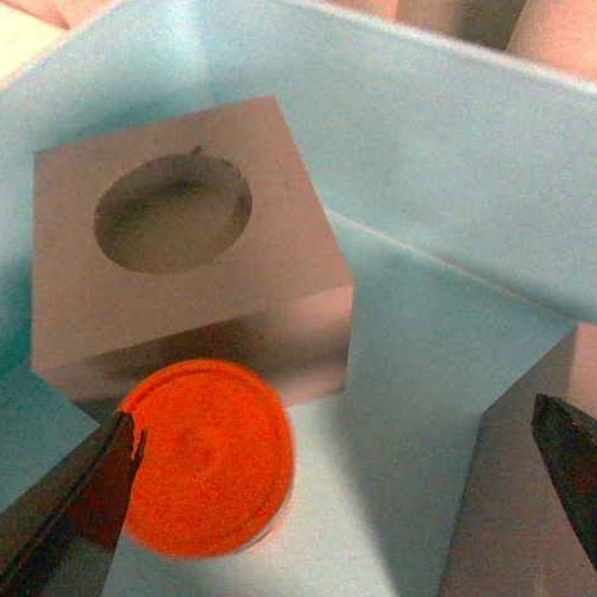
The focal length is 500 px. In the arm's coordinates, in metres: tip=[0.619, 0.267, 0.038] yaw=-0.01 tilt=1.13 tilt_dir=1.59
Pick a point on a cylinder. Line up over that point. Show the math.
Cylinder: pixel (205, 454)
Spot straight below the gripper: (308, 521)
Error right in the image ≈ -0.025 m
Error up in the image ≈ -0.001 m
Image right, in the arm's axes = (cos(yaw), sin(yaw)) = (cos(-0.01), sin(-0.01)) = (1.000, -0.010)
Image up, in the arm's axes = (-sin(yaw), cos(yaw)) = (0.010, 1.000)
Move = error right · image right + error up · image up = -0.025 · (1.000, -0.010) + (-0.001) · (0.010, 1.000) = (-0.025, -0.001) m
Target = tip + move = (0.619, 0.267) + (-0.025, -0.001) = (0.594, 0.266) m
Distance to move = √((-0.025)² + (-0.001)²) = 0.025 m
Lined up already (within 0.02 m)? 0.025 ≥ 0.02, so no
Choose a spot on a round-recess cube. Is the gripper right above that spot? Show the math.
Round-recess cube: pixel (187, 261)
Spot straight below the gripper: (308, 521)
Error right in the image ≈ -0.037 m
Error up in the image ≈ 0.061 m
Image right, in the arm's axes = (cos(yaw), sin(yaw)) = (cos(-0.01), sin(-0.01)) = (1.000, -0.010)
Image up, in the arm's axes = (-sin(yaw), cos(yaw)) = (0.010, 1.000)
Move = error right · image right + error up · image up = -0.037 · (1.000, -0.010) + 0.061 · (0.010, 1.000) = (-0.036, 0.061) m
Target = tip + move = (0.619, 0.267) + (-0.036, 0.061) = (0.583, 0.328) m
Distance to move = √((-0.036)² + 0.061²) = 0.071 m
Lined up (within 0.02 m)? 0.071 ≥ 0.02, so no
